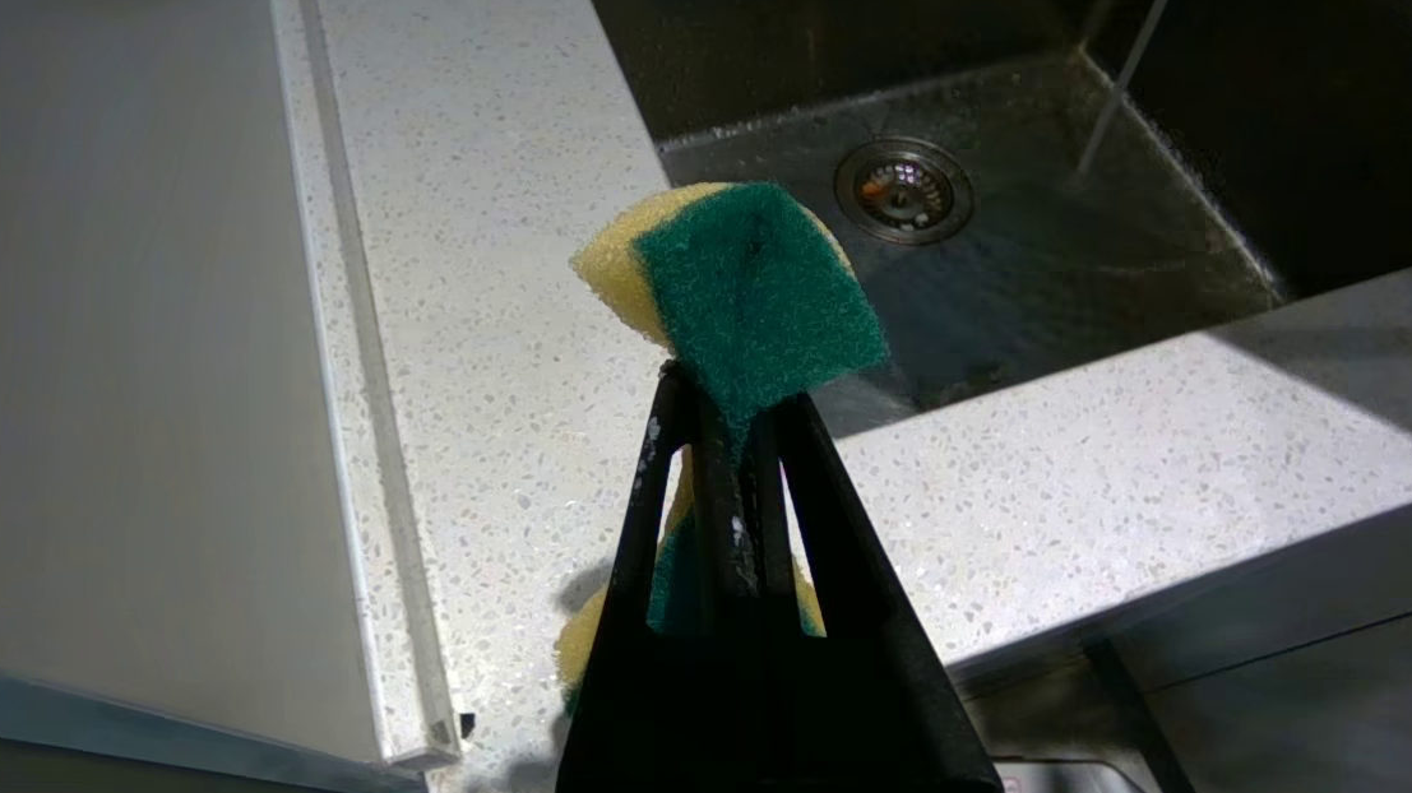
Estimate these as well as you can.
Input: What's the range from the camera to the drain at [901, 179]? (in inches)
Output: Depth: 28.3 in.
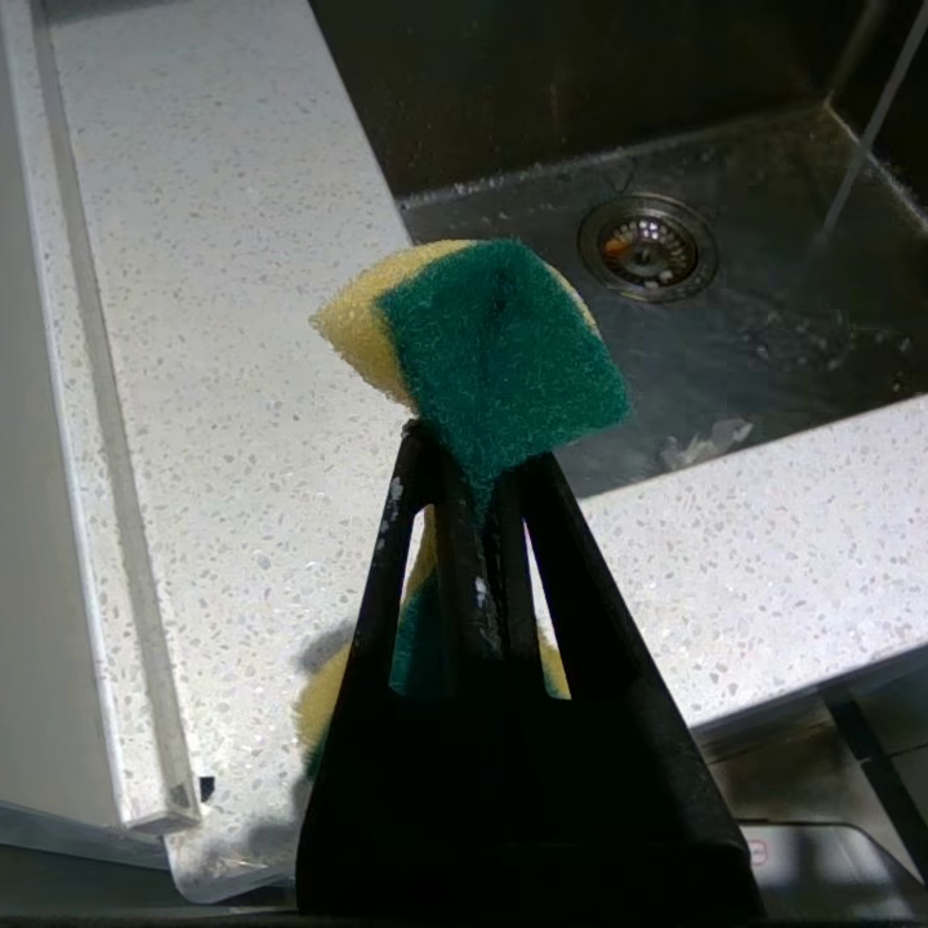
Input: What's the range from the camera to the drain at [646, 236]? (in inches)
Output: Depth: 28.2 in.
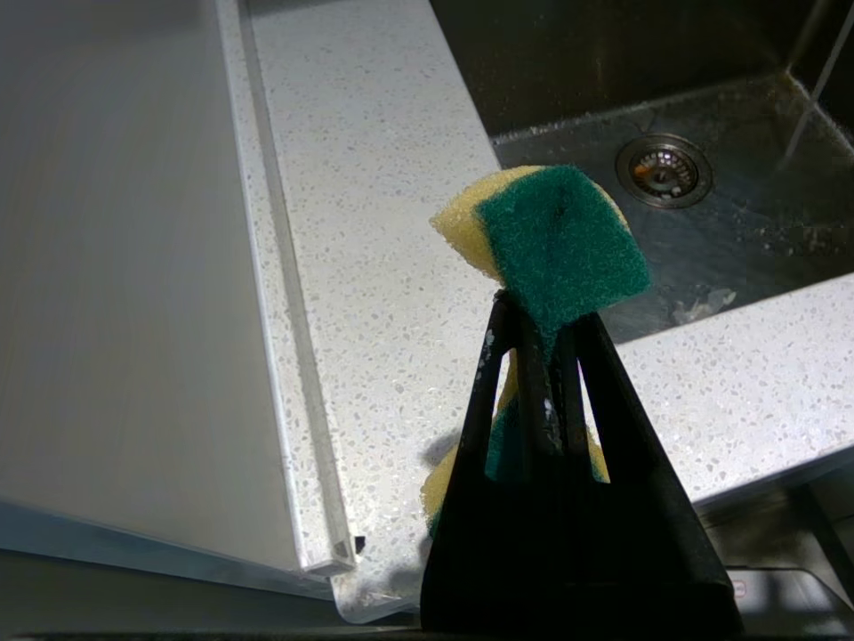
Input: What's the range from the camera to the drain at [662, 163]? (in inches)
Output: Depth: 28.2 in.
